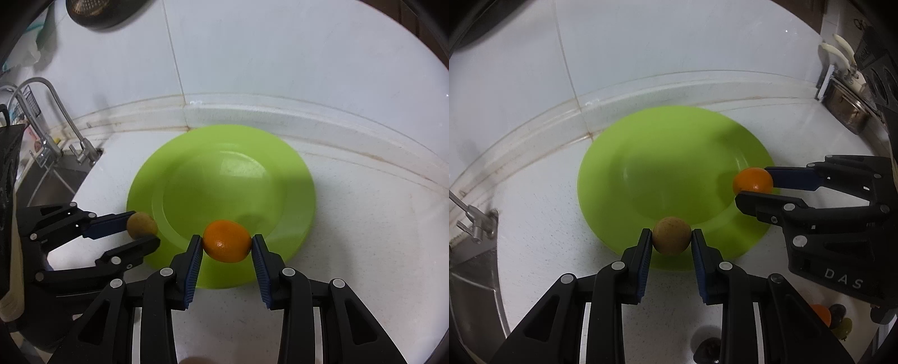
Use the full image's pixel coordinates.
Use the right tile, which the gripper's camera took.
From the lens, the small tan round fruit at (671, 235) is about 10.2 centimetres away.
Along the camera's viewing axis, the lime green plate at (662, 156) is 19.7 centimetres out.
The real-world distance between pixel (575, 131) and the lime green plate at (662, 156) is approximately 14.0 centimetres.
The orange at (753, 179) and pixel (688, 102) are 20.0 centimetres apart.
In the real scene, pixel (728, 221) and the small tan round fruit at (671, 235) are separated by 6.9 centimetres, point to point.
